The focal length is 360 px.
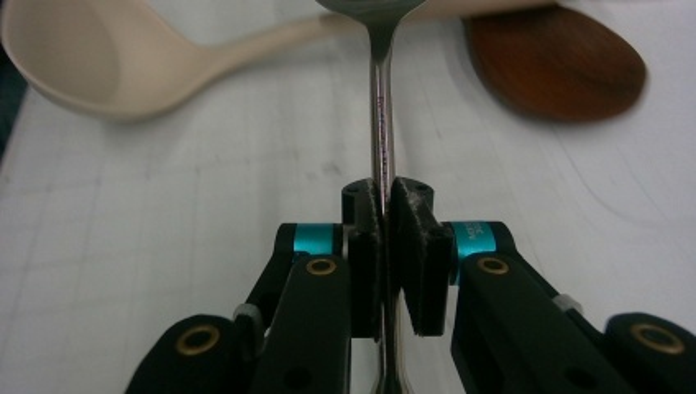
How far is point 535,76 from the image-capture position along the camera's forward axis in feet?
0.58

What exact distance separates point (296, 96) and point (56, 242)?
13.0cm

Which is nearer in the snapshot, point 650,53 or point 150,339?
point 150,339

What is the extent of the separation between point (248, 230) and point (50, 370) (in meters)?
0.09

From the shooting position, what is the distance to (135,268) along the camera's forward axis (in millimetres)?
150

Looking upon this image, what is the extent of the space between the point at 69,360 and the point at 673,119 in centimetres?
28.9

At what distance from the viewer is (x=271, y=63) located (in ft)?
0.66

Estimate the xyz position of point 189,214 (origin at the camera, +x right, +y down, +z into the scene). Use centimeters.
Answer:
(-7.2, 0.8, 16.1)

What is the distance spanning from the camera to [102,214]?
0.533 ft

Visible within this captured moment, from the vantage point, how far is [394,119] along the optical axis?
0.18 meters

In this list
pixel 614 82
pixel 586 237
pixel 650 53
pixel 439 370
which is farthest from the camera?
pixel 650 53

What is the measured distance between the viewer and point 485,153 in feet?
0.56

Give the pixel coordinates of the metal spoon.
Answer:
[380,115]

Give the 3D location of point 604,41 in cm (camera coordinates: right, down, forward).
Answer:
(13.2, -7.9, 18.1)

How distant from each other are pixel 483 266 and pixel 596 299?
0.10 m

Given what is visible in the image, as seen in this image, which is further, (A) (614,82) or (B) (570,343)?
(A) (614,82)

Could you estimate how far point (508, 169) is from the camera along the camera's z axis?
166 millimetres

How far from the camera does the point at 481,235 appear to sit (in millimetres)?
77
